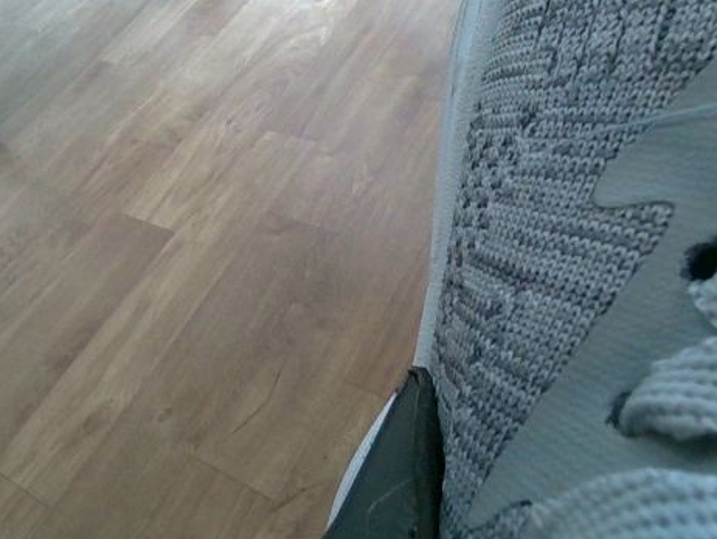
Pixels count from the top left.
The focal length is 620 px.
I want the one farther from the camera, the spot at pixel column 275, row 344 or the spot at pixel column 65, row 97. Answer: the spot at pixel column 65, row 97
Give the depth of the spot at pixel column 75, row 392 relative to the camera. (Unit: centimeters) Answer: 70.6 cm
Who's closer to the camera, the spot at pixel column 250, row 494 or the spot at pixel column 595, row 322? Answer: the spot at pixel column 595, row 322
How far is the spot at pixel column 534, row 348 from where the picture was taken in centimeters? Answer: 6.7 cm
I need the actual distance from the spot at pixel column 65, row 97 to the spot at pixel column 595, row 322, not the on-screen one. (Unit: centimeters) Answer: 116.7 cm
